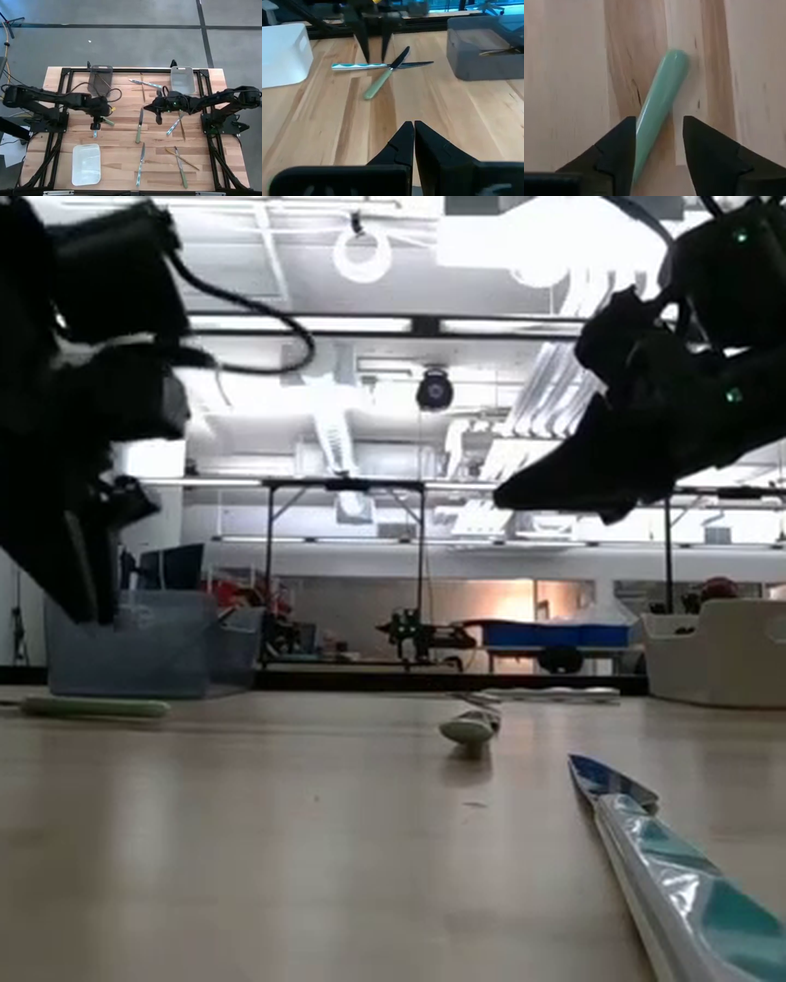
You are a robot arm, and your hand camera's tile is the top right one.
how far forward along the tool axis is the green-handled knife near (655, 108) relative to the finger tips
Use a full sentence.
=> The along-axis distance from the fingertips to the green-handled knife near (655, 108) works out to 44 millimeters.
